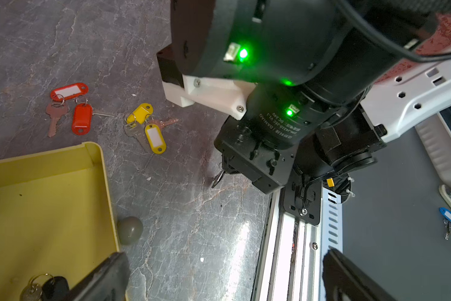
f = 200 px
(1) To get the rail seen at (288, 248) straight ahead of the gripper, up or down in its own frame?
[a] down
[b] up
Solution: a
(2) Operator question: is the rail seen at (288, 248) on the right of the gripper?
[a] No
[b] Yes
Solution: b
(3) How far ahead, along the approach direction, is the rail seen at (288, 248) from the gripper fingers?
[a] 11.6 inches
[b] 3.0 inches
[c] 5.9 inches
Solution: c
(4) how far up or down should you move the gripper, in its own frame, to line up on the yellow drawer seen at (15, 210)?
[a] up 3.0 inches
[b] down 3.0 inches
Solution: b
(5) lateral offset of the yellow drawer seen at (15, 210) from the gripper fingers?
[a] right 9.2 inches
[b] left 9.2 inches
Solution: b
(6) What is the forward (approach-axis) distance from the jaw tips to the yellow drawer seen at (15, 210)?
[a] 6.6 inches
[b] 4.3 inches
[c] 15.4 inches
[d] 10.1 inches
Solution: b
